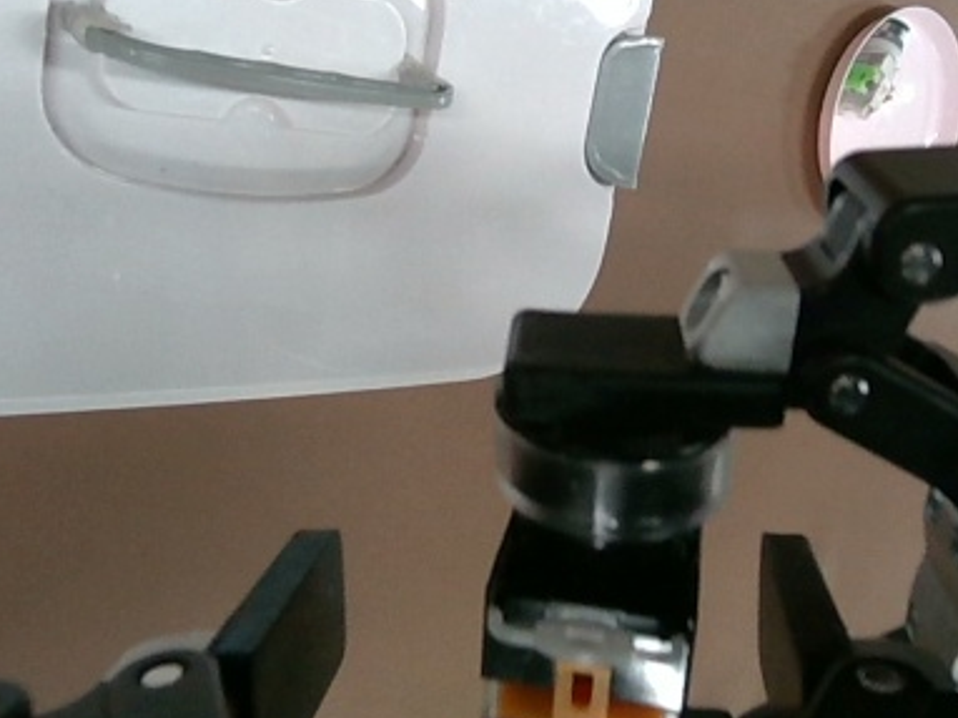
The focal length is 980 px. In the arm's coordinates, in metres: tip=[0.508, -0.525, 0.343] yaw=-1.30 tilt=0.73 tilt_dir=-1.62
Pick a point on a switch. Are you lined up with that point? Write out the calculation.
Switch: pixel (590, 671)
Going straight down, the gripper lands at: (548, 607)
Gap right in the image ~ -0.003 m
Gap up in the image ~ -0.002 m
Image right, in the arm's axes = (cos(yaw), sin(yaw)) = (cos(-1.30), sin(-1.30)) = (0.267, -0.964)
Image up, in the arm's axes = (-sin(yaw), cos(yaw)) = (0.964, 0.267)
Move = gap right * image right + gap up * image up = -0.003 * (0.267, -0.964) + (-0.002) * (0.964, 0.267) = (-0.003, 0.002) m
Goal = tip + move = (0.508, -0.525) + (-0.003, 0.002) = (0.505, -0.523) m
Distance to move = sqrt((-0.003)**2 + 0.002**2) = 0.004 m
Lined up (within 0.02 m)? 0.004 < 0.02, so yes
